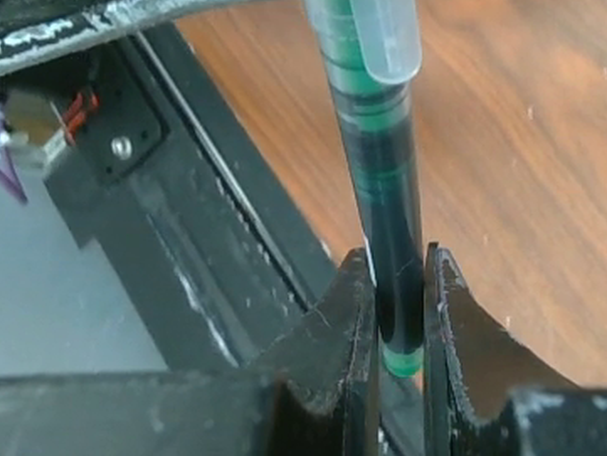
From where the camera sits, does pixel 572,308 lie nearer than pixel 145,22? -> Nope.
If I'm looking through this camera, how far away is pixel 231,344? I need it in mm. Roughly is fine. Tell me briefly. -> About 467 millimetres.
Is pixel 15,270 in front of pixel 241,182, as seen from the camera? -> Nope.
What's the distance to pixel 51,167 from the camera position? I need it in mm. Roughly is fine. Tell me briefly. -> Roughly 548 millimetres.
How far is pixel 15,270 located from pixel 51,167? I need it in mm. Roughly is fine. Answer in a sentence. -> They're about 91 millimetres apart.
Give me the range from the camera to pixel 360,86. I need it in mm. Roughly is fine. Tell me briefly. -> Maybe 89 millimetres.
